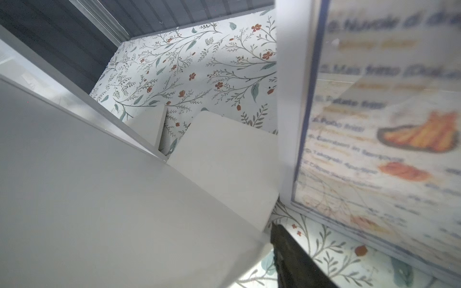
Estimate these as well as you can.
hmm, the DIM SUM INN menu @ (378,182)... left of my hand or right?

Right!

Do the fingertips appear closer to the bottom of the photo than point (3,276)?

No

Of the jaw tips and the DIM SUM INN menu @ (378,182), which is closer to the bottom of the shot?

The jaw tips

